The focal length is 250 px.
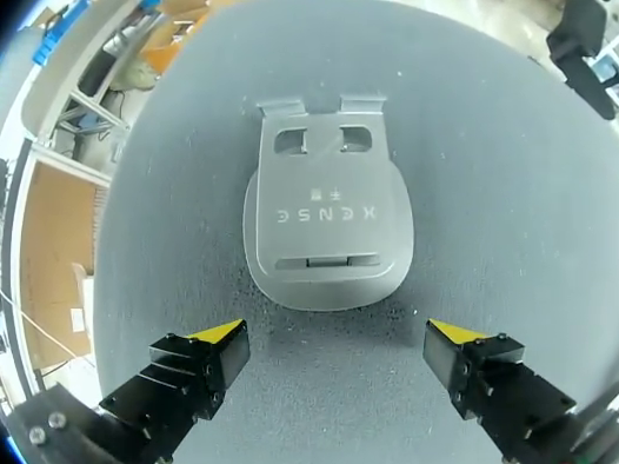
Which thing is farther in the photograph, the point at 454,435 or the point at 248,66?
the point at 248,66

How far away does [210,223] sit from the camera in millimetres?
129

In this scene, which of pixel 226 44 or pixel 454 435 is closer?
pixel 454 435

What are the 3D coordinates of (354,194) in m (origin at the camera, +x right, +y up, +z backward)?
(0.019, 0.016, -0.103)

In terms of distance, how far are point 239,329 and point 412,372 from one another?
0.09m

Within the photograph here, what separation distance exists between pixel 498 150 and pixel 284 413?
0.682ft

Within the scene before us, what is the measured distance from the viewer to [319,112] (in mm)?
131

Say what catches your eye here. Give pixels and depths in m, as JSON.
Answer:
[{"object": "stand", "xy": [326, 225], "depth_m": 0.102}]

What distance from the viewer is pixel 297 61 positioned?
0.14 metres

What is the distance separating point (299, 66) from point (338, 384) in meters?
0.19

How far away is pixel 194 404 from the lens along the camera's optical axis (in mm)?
56

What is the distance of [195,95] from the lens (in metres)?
0.14

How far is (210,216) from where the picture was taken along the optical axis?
12.9 cm

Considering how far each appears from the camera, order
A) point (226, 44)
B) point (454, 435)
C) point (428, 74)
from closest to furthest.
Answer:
1. point (454, 435)
2. point (428, 74)
3. point (226, 44)

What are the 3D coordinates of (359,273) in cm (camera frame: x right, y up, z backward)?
(2.0, -1.7, -9.7)

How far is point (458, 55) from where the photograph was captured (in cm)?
13.1

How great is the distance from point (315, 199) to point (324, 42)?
12.9 cm

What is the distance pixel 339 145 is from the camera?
10.8cm
